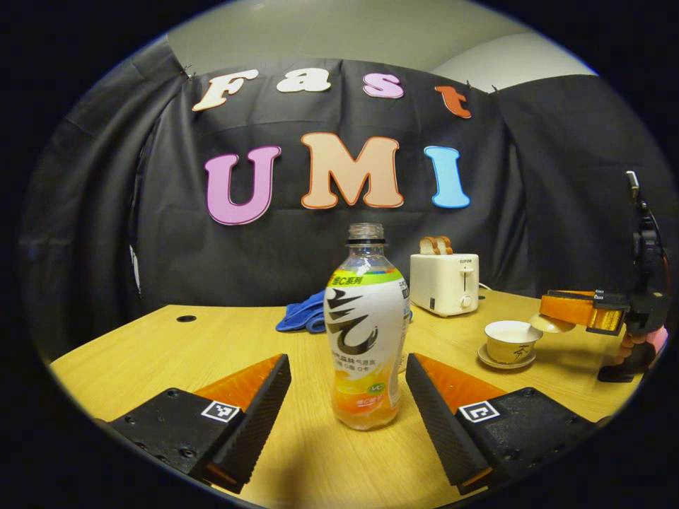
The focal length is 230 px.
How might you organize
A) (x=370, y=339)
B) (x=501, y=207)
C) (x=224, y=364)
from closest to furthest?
(x=370, y=339) → (x=224, y=364) → (x=501, y=207)

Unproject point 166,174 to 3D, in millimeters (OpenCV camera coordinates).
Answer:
(-754, -396, 710)

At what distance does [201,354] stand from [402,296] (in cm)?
38.7

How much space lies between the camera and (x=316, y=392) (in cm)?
23.7

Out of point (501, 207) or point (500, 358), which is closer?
point (500, 358)

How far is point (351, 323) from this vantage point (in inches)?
5.46

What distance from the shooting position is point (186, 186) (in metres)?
0.751

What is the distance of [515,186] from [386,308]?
117.9 centimetres

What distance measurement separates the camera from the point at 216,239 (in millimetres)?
777

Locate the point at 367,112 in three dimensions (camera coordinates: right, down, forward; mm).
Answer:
(113, -714, 809)

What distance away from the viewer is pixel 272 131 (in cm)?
77.8

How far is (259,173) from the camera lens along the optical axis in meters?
0.783

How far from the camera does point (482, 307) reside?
0.567 metres

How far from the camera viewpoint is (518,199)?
0.827 metres

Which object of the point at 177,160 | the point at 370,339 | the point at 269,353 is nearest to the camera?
the point at 370,339

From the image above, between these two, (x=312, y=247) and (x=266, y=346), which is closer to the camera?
(x=266, y=346)

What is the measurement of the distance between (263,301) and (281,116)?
0.864 meters

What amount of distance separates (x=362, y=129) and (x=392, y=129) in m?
0.133

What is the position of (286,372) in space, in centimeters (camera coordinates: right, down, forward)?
(-3.7, 9.0, 13.2)

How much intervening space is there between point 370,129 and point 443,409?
1.002 metres

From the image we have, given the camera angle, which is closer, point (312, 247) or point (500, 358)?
point (500, 358)

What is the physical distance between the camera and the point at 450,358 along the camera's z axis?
0.986ft

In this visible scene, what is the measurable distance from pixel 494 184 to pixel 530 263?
0.487 meters
